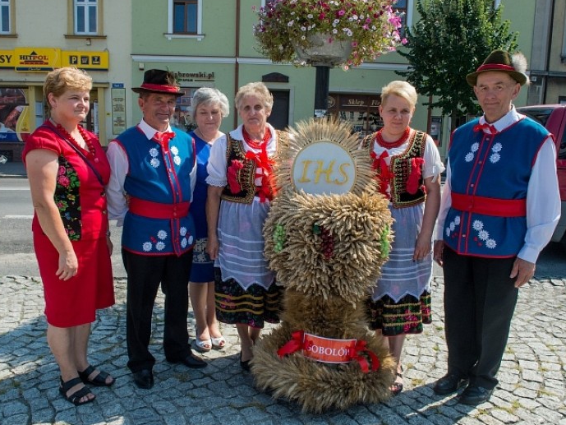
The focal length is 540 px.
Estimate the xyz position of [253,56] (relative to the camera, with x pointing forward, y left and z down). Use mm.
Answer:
(18437, 1015, -5348)

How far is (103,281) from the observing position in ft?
10.5

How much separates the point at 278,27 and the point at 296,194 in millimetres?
1768

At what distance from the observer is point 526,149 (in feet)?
9.68

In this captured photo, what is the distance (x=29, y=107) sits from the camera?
748 inches

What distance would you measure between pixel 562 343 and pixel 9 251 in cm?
616

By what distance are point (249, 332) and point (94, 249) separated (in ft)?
3.98

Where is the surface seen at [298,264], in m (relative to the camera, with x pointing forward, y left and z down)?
(2.83, -0.08, 0.27)

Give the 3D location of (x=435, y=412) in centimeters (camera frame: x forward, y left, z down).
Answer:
(311, -88, 115)

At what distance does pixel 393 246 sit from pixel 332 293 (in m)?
0.54

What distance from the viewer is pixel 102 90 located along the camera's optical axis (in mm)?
18509

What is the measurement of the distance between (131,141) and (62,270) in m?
0.83

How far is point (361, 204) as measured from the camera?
2.80 metres

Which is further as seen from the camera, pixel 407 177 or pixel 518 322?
pixel 518 322

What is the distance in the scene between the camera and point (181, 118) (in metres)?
18.4

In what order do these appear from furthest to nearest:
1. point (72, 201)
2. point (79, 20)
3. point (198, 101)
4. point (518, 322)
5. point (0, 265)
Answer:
point (79, 20) > point (0, 265) > point (518, 322) > point (198, 101) > point (72, 201)

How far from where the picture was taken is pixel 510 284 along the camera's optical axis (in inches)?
121

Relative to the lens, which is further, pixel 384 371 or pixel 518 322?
pixel 518 322

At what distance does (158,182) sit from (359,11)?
1.91m

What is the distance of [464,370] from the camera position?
3393 mm

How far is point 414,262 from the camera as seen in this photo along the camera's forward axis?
3.20 m

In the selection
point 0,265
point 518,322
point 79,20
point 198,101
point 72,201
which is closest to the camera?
point 72,201

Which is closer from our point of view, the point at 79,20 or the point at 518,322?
the point at 518,322
